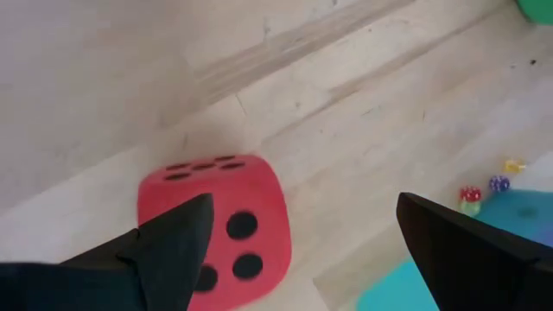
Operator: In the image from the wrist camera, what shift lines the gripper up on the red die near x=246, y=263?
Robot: left 1.1 inches, down 2.2 inches
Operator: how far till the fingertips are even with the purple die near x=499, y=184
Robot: 7.8 inches
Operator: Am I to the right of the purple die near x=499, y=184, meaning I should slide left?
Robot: no
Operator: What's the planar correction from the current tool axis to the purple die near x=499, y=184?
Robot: right 9.7 inches, down 3.4 inches
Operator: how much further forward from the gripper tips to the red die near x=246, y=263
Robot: 1.3 inches
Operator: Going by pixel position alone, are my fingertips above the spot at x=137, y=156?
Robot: no
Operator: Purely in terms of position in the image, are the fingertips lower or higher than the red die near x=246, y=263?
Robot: higher
